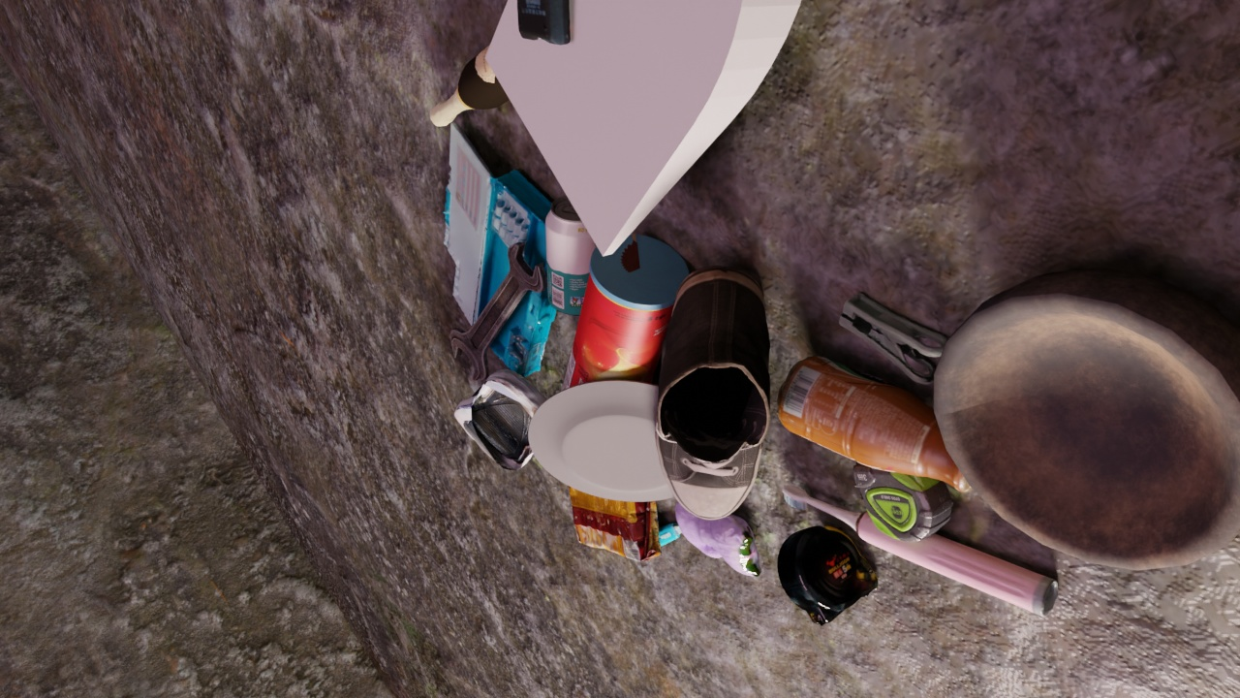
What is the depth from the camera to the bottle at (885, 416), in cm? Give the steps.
Opposite edges: (778, 412), (971, 489)
Real span parallel to the image plane ≈ 13.9 cm
Apparent span = √((971 − 778)² + (489 − 412)²) = 208 px
Focal length ≈ 890 px
Depth = focal length × real span / apparent span = 890 × 13.9 / 208 = 59.5 cm
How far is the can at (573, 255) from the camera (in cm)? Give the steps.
Opposite edges: (565, 196), (570, 314)
Real span parallel to the image plane ≈ 10.5 cm
Apparent span = √((570 − 565)² + (314 − 196)²) = 118 px
Depth = focal length × real span / apparent span = 890 × 10.5 / 118 = 79.2 cm
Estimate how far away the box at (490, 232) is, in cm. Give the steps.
Opposite edges: (452, 125), (529, 375)
Real span parallel to the image plane ≈ 27.0 cm
Apparent span = √((529 − 452)² + (375 − 125)²) = 262 px
Depth = focal length × real span / apparent span = 890 × 27.0 / 262 = 91.7 cm
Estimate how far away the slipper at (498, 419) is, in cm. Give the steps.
Opposite edges: (463, 400), (526, 465)
Real span parallel to the image plane ≈ 10.3 cm
Apparent span = √((526 − 463)² + (465 − 400)²) = 91 px
Depth = focal length × real span / apparent span = 890 × 10.3 / 91 = 100.7 cm
